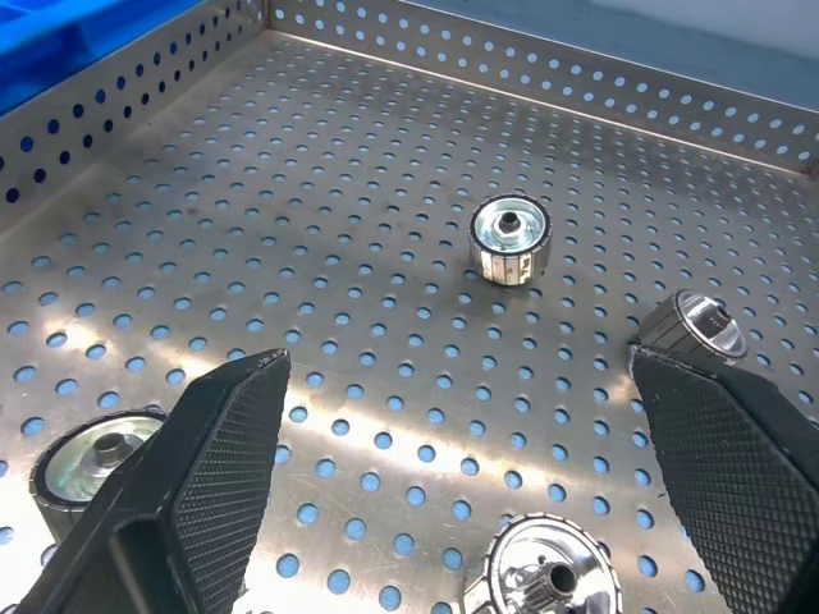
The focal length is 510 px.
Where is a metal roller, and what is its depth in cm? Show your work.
Location: (509, 227)
Edges: (510, 196), (510, 284)
Size in pixels = 284 − 196 = 88 px
Real size ≈ 4.2 cm
Depth = focal length × real size ÷ size in pixels = 510 × 4.2 ÷ 88 = 24.3 cm
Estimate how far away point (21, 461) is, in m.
0.158
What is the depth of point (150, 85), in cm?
28.2
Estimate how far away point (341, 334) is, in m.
0.211
